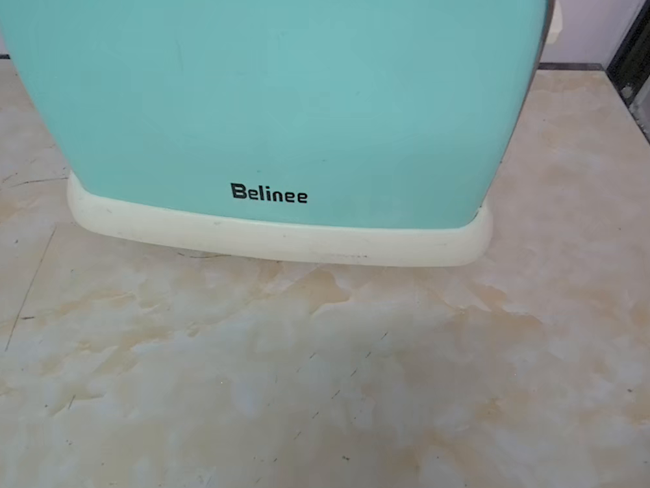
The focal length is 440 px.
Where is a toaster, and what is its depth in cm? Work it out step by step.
Location: (267, 74)
Opposite edges: (24, 85), (530, 85)
Span in pixels = 530 − 24 = 506 px
Real span ≈ 24.2 cm
Depth = focal length × real span / span in pixels = 440 × 24.2 / 506 = 21.0 cm
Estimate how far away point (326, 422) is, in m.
0.24
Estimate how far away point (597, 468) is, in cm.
23.8
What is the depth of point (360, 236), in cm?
26.8
